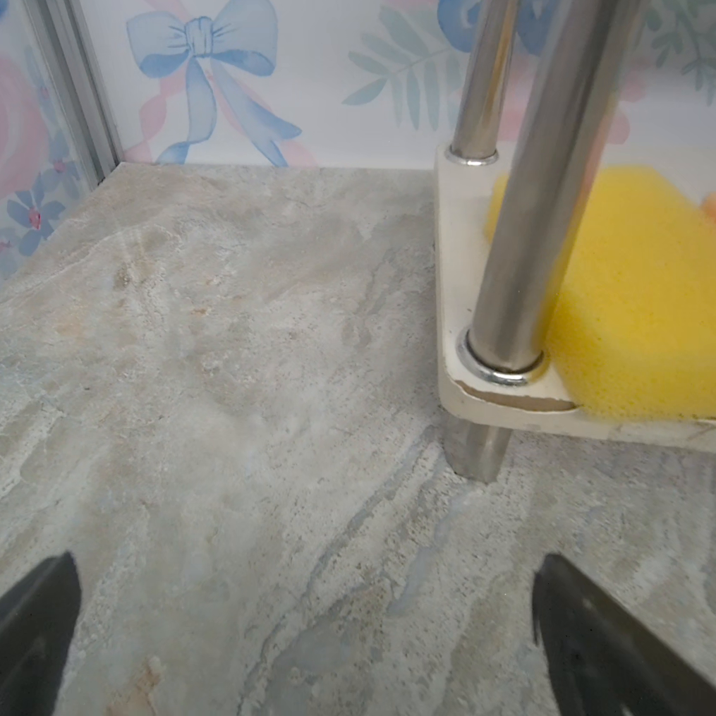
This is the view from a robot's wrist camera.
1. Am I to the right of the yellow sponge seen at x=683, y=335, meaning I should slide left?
No.
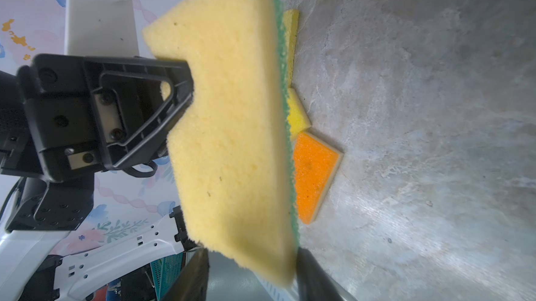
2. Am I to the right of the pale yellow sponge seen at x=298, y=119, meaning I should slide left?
No.
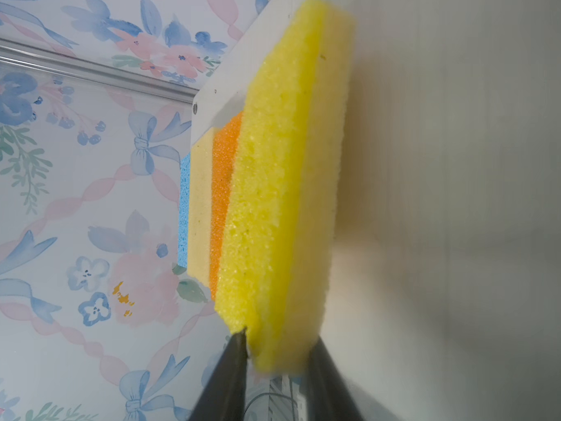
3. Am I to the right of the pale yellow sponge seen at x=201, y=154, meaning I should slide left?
Yes.
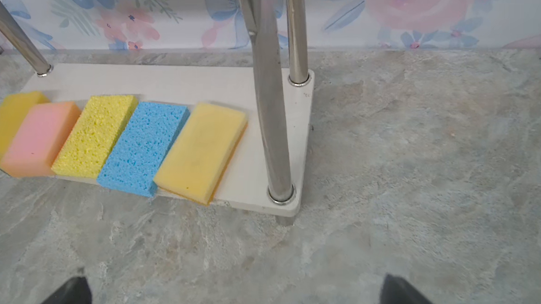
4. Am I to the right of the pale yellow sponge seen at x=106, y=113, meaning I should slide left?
Yes.
